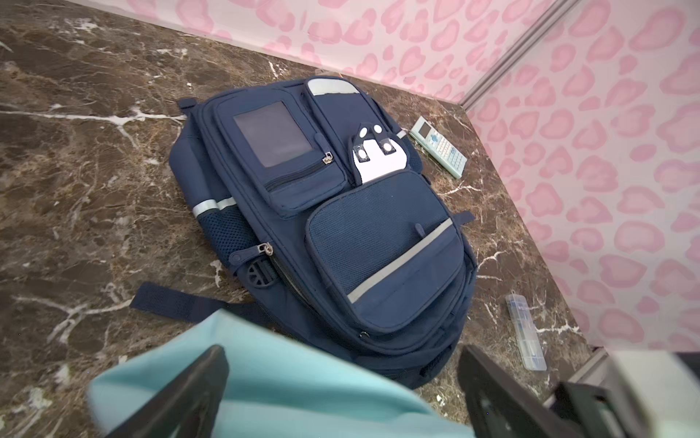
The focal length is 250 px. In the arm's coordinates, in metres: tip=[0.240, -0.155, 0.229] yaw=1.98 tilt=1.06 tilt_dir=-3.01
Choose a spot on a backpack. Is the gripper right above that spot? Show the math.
Backpack: pixel (322, 215)
Spot straight below the gripper: (252, 365)
Offset right in the image ≈ 0.039 m
Offset up in the image ≈ 0.139 m
Image right, in the arm's axes = (cos(yaw), sin(yaw)) = (cos(1.98), sin(1.98)) = (-0.398, 0.917)
Image up, in the arm's axes = (-sin(yaw), cos(yaw)) = (-0.917, -0.398)
Move = offset right · image right + offset up · image up = 0.039 · (-0.398, 0.917) + 0.139 · (-0.917, -0.398) = (-0.143, -0.020) m
Goal = tip + move = (0.240, -0.155) + (-0.143, -0.020) = (0.097, -0.175) m
Length of the move = √((-0.143)² + (-0.020)²) = 0.144 m
Lined up (within 0.02 m)? 0.144 ≥ 0.02, so no
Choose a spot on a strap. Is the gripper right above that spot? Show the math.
Strap: pixel (159, 300)
Spot straight below the gripper: (252, 365)
Offset right in the image ≈ -0.102 m
Offset up in the image ≈ 0.055 m
Image right, in the arm's axes = (cos(yaw), sin(yaw)) = (cos(1.98), sin(1.98)) = (-0.398, 0.917)
Image up, in the arm's axes = (-sin(yaw), cos(yaw)) = (-0.917, -0.398)
Move = offset right · image right + offset up · image up = -0.102 · (-0.398, 0.917) + 0.055 · (-0.917, -0.398) = (-0.010, -0.115) m
Goal = tip + move = (0.240, -0.155) + (-0.010, -0.115) = (0.230, -0.270) m
Length of the move = √((-0.010)² + (-0.115)²) = 0.115 m
Lined up (within 0.02 m)? 0.115 ≥ 0.02, so no
